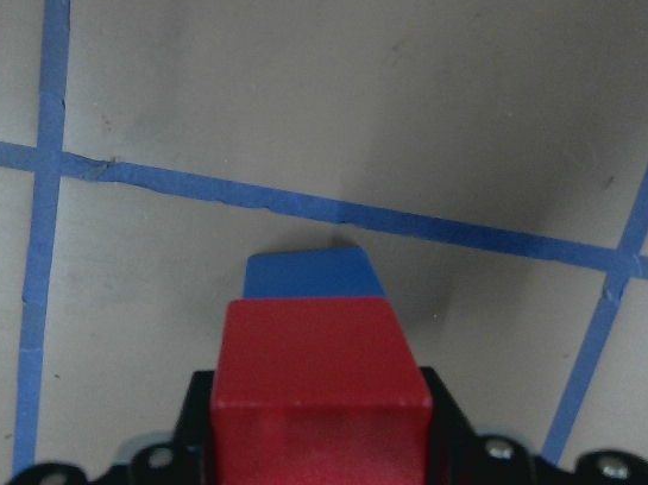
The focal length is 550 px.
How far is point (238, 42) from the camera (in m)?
0.203
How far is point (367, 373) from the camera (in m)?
0.130
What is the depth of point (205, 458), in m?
0.119
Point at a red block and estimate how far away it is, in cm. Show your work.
Position in the image: (322, 402)
Endpoints: (213, 391), (428, 391)
Span in pixels = 428 - 213 = 215 px
Real span ≈ 4.9 cm
Distance from the camera = focal length · real span / span in pixels = 550 · 4.9 / 215 = 12.5 cm
